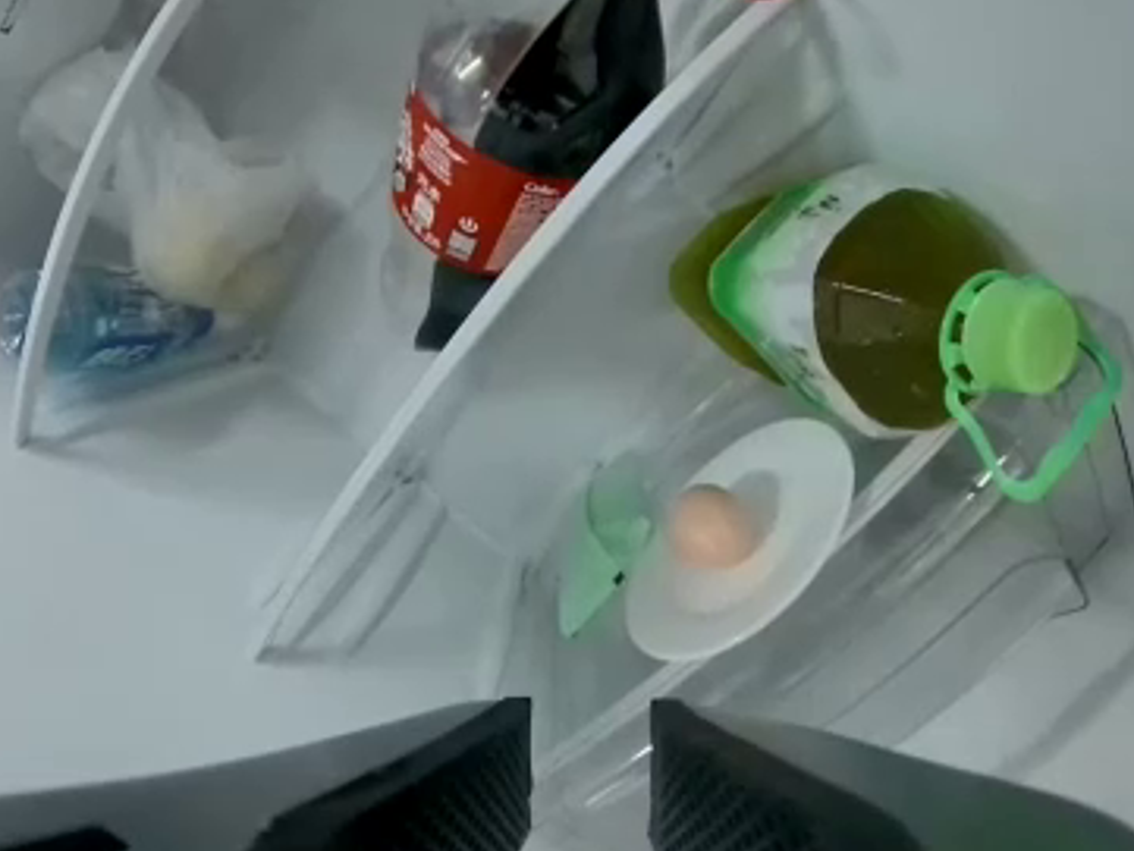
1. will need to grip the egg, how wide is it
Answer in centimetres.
4.4 cm
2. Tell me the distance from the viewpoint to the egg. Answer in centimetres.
22.9 cm
